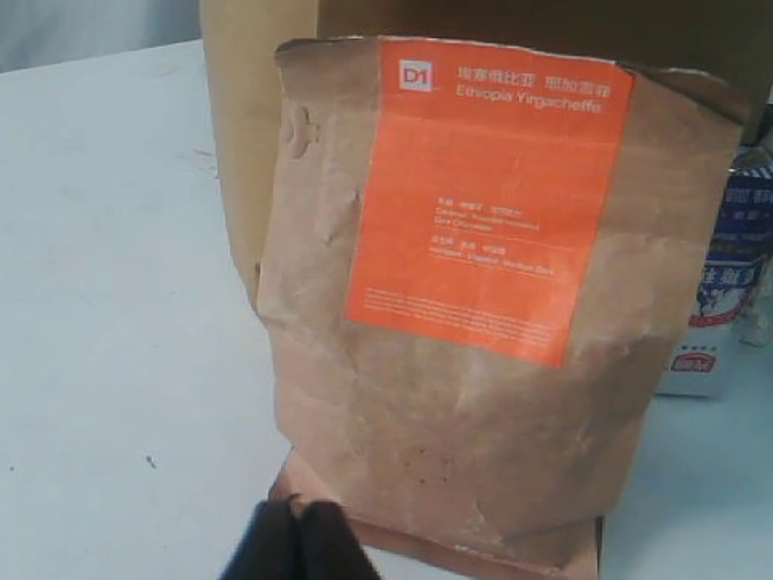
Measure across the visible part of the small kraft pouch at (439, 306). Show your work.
Real span ≈ 11.8 cm
Edge pixels: (260, 282), (678, 339)
Span in pixels = √((678 - 260)² + (339 - 282)²) = 422 px
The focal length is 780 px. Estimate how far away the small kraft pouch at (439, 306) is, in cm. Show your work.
Distance = focal length · real span / span in pixels = 780 · 11.8 / 422 = 21.8 cm
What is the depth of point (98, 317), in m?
0.399
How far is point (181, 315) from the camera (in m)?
0.397
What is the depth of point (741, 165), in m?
0.298
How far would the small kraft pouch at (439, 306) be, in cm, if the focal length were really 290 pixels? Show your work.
Distance = focal length · real span / span in pixels = 290 · 11.8 / 422 = 8.1 cm
